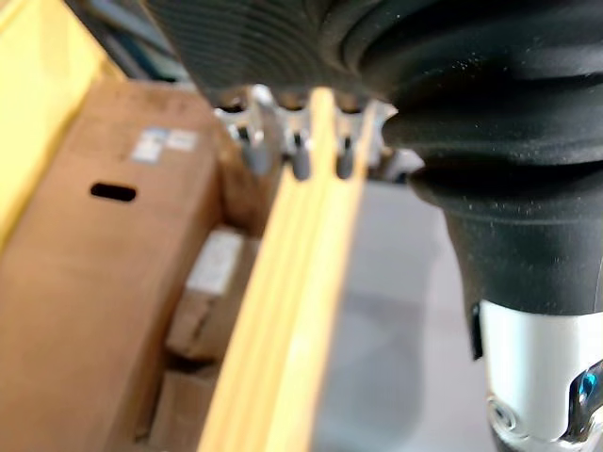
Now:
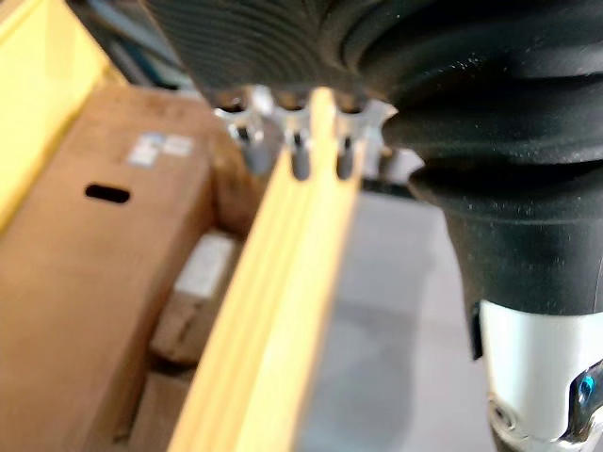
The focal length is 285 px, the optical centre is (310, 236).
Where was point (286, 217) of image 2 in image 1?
[304, 211]
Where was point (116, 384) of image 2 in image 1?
[133, 384]
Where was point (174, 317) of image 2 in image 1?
[188, 315]
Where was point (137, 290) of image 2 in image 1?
[149, 289]
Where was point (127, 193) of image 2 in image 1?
[133, 191]
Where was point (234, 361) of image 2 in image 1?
[258, 360]
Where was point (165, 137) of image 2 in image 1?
[168, 131]
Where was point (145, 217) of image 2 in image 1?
[153, 215]
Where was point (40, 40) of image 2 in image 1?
[36, 36]
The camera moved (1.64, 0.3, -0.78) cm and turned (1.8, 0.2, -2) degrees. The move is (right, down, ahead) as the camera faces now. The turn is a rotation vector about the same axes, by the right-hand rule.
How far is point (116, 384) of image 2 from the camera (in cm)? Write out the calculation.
Match in image 1: (133, 384)
Lens distortion: small
With the camera's turn undone = (133, 384) rotated by (-1.8, -0.2, 2) degrees = (123, 389)
Disparity in x = 123 - 116 = 7 px, too small to triangulate
Depth by eye ≈ 38.2 cm
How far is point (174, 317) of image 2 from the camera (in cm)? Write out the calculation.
Match in image 1: (188, 315)
Lens distortion: small
With the camera's turn undone = (188, 315) rotated by (-1.8, -0.2, 2) degrees = (183, 320)
Disparity in x = 183 - 174 = 9 px, too small to triangulate
Depth by eye ≈ 43.7 cm
